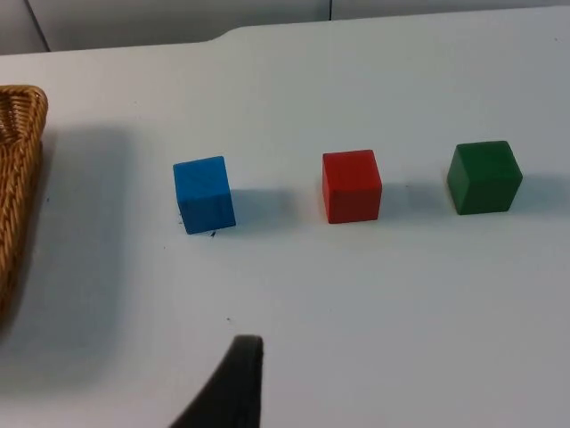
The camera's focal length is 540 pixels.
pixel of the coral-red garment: no coral-red garment in this image
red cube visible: yes
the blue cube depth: 488 mm
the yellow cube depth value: not visible
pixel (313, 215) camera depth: 529 mm
